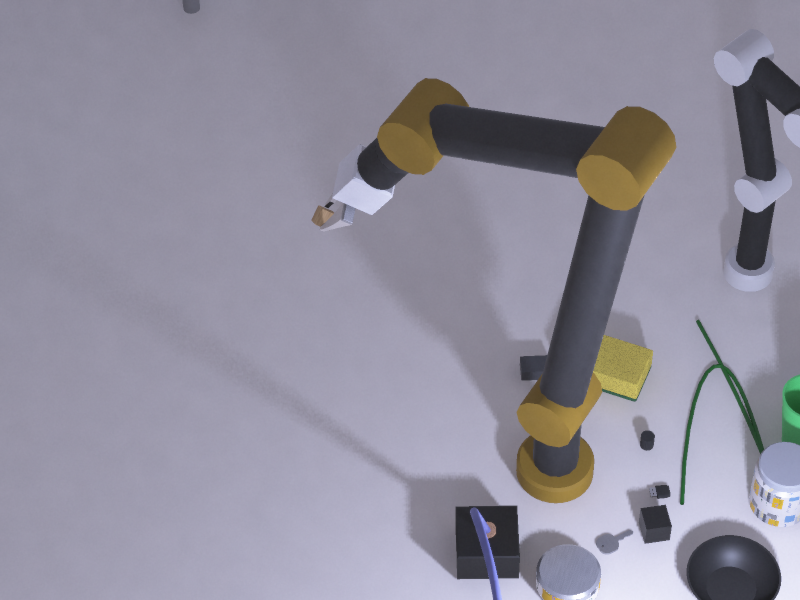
distance from camera to the plug located at <660, 491> - 2.88 meters
est. distance the plug located at <660, 491> to the can located at <568, 574> - 0.20 meters
the key located at <611, 542> range from camera - 2.84 meters
distance from camera to the surface at <754, 94> - 2.87 meters
dist the key located at <611, 542> to the surface at <603, 385> - 0.25 meters
